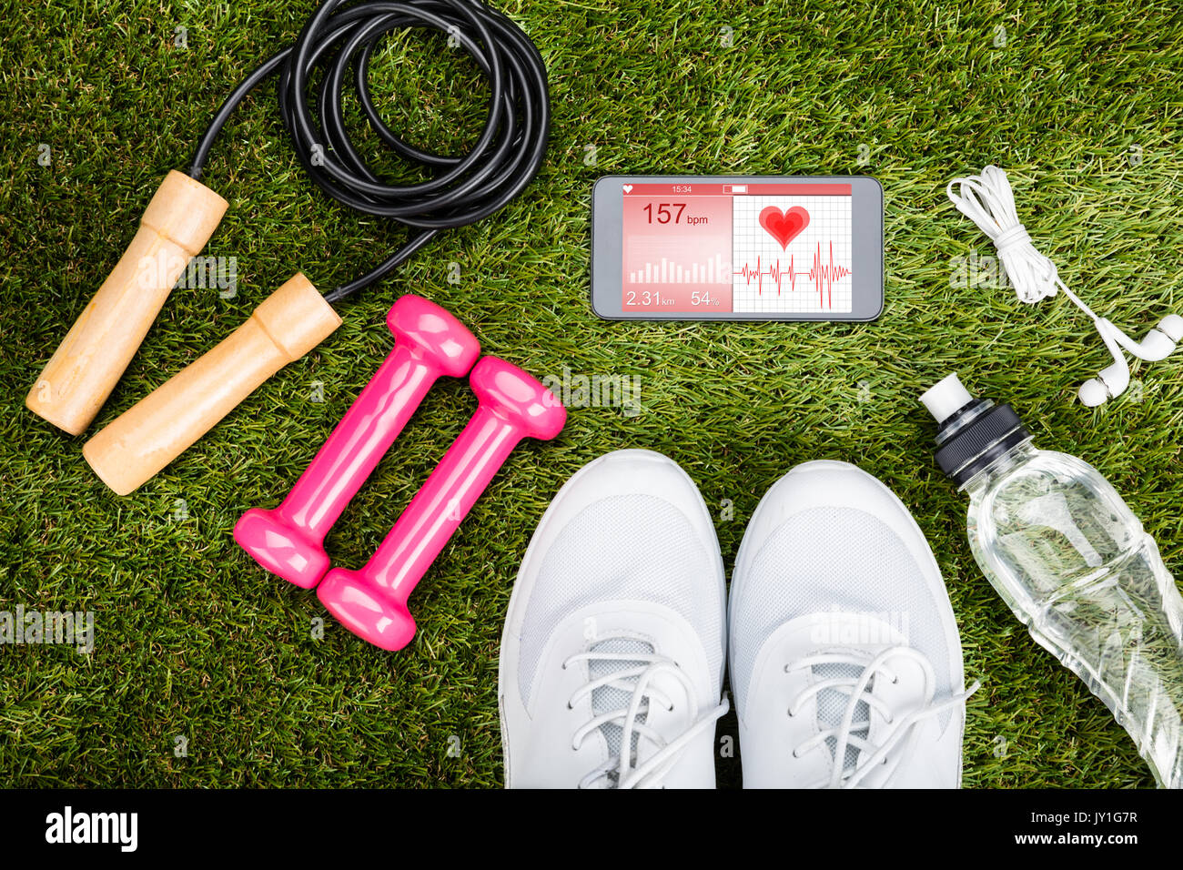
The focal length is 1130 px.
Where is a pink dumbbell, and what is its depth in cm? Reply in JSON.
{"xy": [358, 440], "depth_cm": 51.2}
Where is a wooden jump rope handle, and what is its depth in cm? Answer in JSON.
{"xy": [126, 304], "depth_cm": 52.7}
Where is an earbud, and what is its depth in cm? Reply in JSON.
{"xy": [1108, 373], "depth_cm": 53.8}
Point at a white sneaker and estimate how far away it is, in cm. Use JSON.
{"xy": [616, 634], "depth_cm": 53.7}
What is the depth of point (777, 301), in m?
0.554
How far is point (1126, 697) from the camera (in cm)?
54.0
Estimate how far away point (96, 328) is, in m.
0.527
